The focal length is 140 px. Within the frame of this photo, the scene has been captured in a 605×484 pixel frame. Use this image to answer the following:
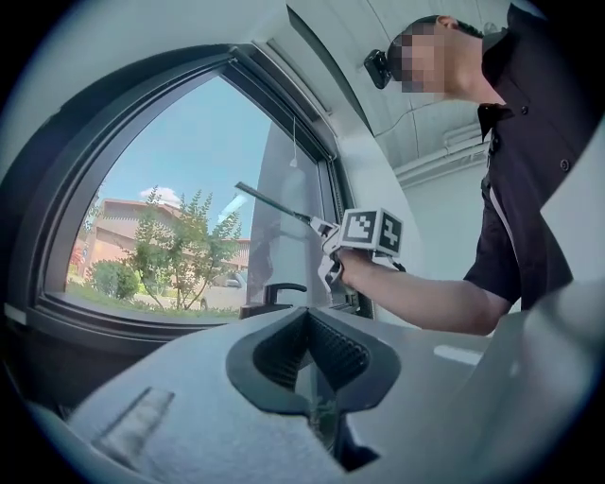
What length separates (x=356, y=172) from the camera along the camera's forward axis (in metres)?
0.69

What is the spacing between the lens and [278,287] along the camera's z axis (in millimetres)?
275

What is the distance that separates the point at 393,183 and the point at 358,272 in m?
0.53

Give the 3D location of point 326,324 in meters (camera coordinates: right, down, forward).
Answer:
(0.014, 0.054, 0.082)

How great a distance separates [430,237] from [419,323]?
2007 millimetres

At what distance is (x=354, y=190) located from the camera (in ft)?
2.19

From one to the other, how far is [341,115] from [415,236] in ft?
3.52

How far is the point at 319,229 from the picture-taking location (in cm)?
30.4

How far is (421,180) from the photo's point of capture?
163.6 centimetres

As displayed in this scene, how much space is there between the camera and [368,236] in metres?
0.20

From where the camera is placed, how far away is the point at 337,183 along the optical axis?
657 millimetres

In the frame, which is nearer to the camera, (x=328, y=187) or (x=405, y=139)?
(x=328, y=187)

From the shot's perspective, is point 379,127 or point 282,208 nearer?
point 282,208

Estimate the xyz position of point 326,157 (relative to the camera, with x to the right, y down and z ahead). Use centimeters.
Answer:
(12.1, -44.7, 71.0)

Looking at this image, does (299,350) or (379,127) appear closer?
(299,350)

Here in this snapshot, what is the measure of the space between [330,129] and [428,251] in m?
1.83

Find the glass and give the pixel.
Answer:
(181, 218)

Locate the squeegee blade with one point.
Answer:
(275, 205)

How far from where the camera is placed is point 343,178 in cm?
69.4
